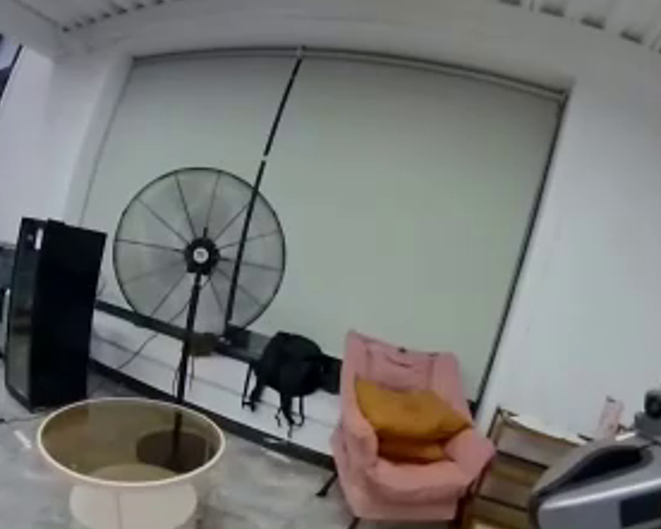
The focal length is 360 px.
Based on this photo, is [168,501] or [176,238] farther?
[176,238]

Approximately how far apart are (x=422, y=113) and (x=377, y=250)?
3.096 ft

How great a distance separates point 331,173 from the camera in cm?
244.5

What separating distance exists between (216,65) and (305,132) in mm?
1130

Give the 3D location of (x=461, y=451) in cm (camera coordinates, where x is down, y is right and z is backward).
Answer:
(78.8, 54.1, -132.1)

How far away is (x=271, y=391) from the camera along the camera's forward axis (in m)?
2.11

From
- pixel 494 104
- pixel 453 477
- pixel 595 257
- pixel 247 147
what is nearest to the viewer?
pixel 453 477

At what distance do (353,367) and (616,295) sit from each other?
1.46 m

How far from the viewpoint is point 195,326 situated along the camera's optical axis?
1.82 metres

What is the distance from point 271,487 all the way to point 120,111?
344.8 centimetres

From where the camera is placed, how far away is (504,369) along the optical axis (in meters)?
1.70

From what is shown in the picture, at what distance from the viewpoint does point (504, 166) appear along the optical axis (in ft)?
6.84

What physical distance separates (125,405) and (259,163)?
182.5 cm

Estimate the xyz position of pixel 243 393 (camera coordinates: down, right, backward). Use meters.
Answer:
(0.763, -0.558, -2.139)

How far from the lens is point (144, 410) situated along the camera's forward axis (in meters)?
1.35

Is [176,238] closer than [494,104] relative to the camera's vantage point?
Yes

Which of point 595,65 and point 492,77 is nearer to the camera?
point 595,65

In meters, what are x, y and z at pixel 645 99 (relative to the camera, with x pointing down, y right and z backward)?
(-1.144, 1.780, -1.675)

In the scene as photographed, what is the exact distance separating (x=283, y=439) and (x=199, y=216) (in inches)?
51.58

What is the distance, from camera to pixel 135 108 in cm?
322.3

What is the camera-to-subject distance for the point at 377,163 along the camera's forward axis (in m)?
2.35

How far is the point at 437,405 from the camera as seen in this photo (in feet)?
4.89

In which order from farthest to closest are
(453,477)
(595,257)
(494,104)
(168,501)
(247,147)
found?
(247,147) > (494,104) > (595,257) > (453,477) > (168,501)
